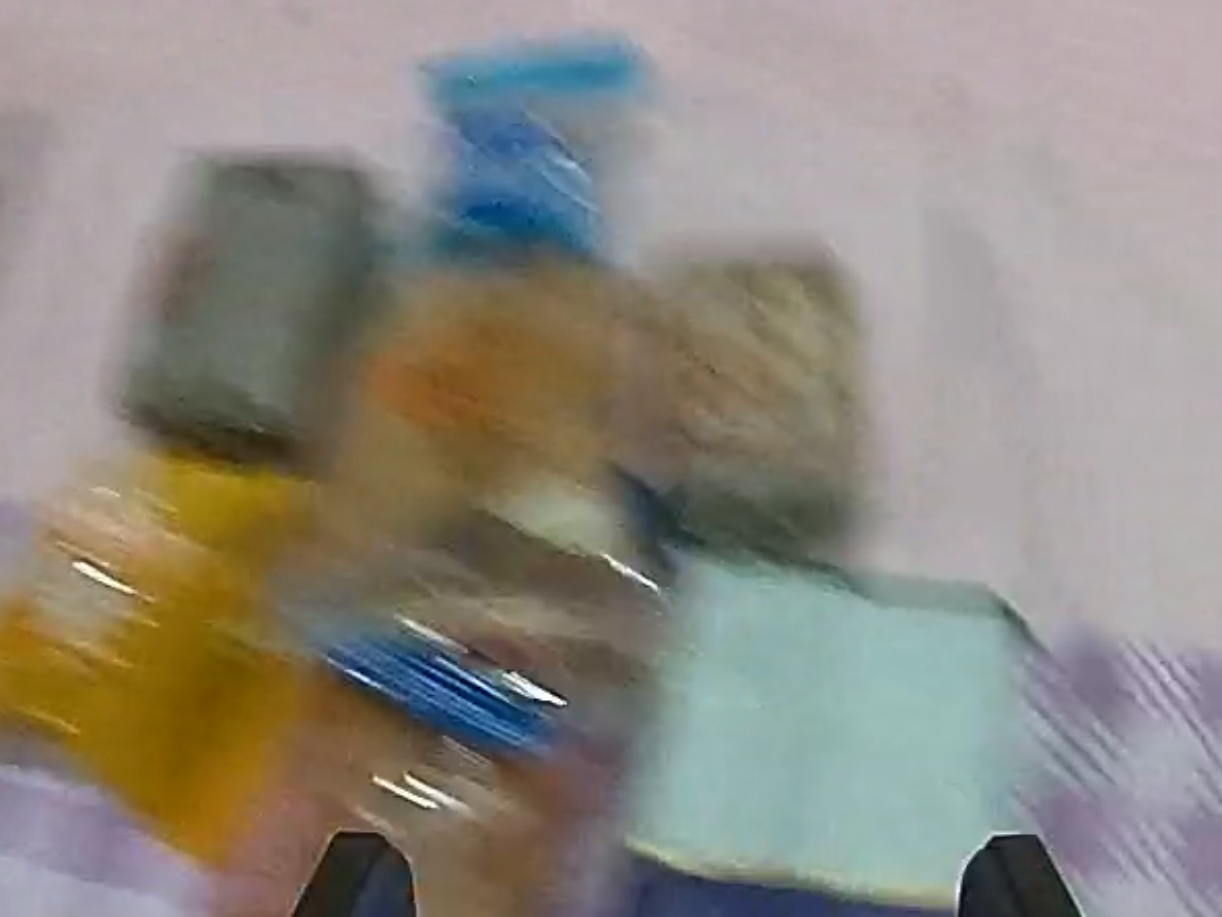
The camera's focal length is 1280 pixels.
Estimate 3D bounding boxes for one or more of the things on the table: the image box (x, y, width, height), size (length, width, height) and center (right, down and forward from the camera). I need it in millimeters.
blue packet: [425, 37, 220, 225], [69, 39, 21], [-15, -64, 239] mm

